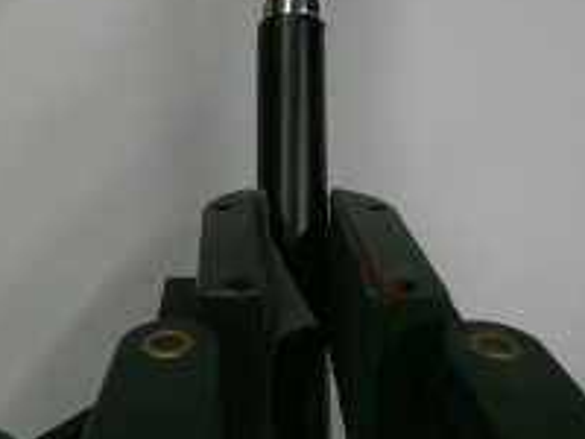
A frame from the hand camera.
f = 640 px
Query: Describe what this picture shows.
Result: A dark gripper's two jaws are on either side of a black cylindrical rod with a shiny silver section at the top, against a plain pale grey background.
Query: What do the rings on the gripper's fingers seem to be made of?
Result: Brass or a similar metal
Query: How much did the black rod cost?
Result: I can't tell the rod's price from a photo.
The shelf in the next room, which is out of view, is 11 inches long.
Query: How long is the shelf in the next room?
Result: 11 inches
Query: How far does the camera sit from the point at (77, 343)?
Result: 12.6 centimeters
